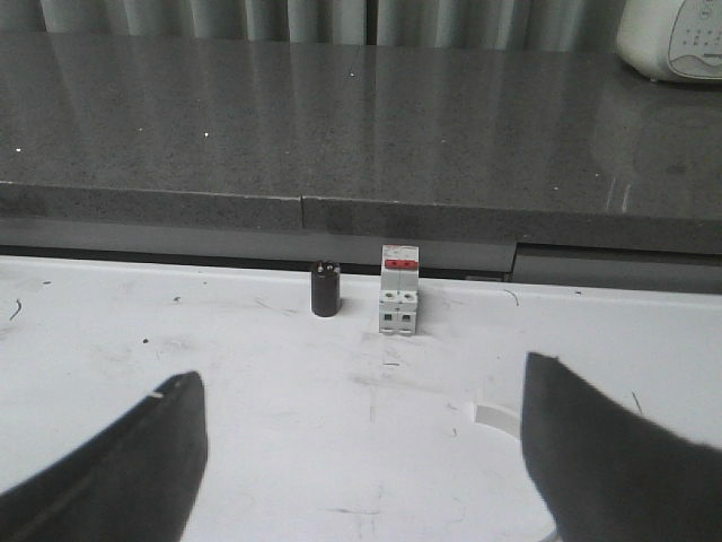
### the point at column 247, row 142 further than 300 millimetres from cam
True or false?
True

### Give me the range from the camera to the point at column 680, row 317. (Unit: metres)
The camera is 0.561 metres from the point at column 680, row 317.

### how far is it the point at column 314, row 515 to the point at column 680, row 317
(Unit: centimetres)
Estimated: 41.2 centimetres.

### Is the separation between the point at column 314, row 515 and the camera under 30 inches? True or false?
True

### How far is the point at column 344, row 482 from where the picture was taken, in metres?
Maybe 0.406 metres.

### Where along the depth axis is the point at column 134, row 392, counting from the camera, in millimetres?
It's about 473 millimetres away.

